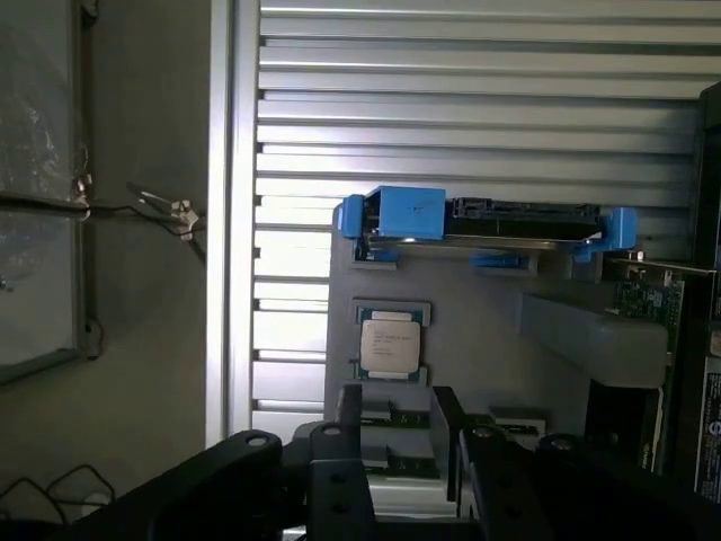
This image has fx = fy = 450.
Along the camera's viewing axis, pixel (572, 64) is 33 centimetres out.
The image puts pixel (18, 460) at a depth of 122 centimetres.
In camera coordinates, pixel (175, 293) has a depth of 117 centimetres.
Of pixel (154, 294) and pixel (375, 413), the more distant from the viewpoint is pixel (154, 294).
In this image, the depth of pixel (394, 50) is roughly 33 centimetres.
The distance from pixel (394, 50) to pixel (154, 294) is 104 centimetres.
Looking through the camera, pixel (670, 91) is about 33 centimetres away.
